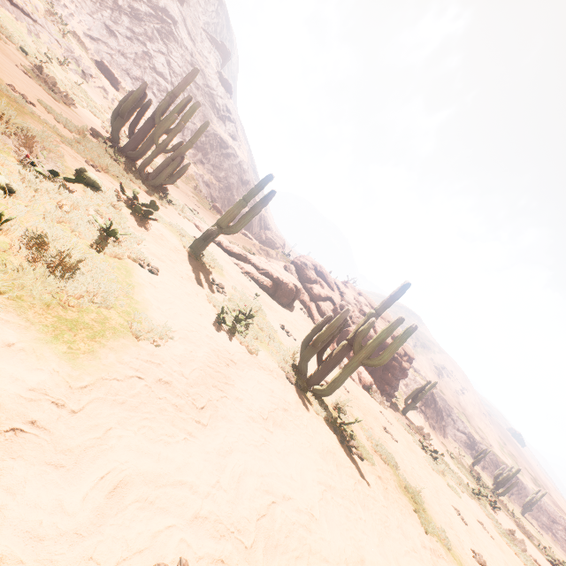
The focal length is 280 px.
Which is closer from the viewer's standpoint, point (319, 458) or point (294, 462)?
point (294, 462)

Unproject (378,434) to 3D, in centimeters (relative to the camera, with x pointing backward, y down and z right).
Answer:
(-950, 509, 322)

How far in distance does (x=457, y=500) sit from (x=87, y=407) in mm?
14264

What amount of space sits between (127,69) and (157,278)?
4247 cm

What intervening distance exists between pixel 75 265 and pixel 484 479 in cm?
5144

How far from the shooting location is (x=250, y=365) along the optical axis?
570 centimetres

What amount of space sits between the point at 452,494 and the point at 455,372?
234 feet

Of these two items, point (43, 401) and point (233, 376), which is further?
point (233, 376)

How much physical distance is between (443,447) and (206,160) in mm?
45548

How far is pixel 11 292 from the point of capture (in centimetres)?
254

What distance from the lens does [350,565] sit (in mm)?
3252

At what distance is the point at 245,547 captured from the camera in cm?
238

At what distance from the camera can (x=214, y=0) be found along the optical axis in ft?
214

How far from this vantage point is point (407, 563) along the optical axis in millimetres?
4301

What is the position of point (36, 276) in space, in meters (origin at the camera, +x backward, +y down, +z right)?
(-2.84, -0.07, -2.47)

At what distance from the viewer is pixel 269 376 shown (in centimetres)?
600

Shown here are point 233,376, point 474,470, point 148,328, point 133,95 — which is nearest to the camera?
point 148,328

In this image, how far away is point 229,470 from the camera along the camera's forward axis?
9.60 feet

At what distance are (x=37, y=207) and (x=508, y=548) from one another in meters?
18.4

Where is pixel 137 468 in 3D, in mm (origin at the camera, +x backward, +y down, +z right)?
(-2201, 1441, -1132)

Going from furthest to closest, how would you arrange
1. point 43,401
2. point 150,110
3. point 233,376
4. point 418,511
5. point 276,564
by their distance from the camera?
1. point 150,110
2. point 418,511
3. point 233,376
4. point 276,564
5. point 43,401

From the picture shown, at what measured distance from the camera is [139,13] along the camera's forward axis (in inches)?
1527

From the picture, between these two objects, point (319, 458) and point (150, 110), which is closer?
point (319, 458)
